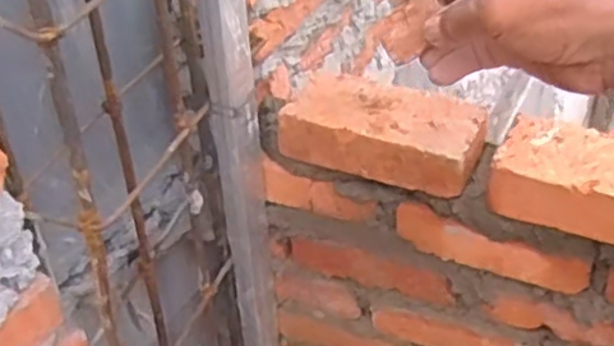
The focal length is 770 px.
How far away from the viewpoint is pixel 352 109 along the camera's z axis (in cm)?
61.0

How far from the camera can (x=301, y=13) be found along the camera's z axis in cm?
73.0

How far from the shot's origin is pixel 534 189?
534 mm

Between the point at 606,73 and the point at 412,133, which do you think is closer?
the point at 606,73

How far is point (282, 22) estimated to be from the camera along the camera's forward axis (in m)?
0.702

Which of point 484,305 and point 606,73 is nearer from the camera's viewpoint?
point 606,73

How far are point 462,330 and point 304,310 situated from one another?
0.161 m

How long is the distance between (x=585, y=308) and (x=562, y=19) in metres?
0.284

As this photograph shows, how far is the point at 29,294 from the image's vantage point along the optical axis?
1.670ft

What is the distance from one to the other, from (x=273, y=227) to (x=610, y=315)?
291 millimetres

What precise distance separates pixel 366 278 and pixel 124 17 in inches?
11.81

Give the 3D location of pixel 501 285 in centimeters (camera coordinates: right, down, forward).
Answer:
(15.4, 8.9, 60.4)

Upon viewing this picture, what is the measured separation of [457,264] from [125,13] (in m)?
0.340

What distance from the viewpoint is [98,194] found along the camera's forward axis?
0.694 m

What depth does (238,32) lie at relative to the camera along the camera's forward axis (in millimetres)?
555

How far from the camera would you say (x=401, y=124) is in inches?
23.17

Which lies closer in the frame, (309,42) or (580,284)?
(580,284)

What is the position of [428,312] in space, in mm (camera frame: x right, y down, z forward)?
(104, 119, 660)

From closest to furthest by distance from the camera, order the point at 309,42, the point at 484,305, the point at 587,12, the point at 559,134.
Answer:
the point at 587,12 → the point at 559,134 → the point at 484,305 → the point at 309,42

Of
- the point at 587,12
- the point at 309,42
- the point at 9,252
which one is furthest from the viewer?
the point at 309,42

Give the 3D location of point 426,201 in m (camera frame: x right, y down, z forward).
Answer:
(0.093, 0.022, 0.591)

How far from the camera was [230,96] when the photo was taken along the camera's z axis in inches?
22.61

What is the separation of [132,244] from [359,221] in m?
0.205
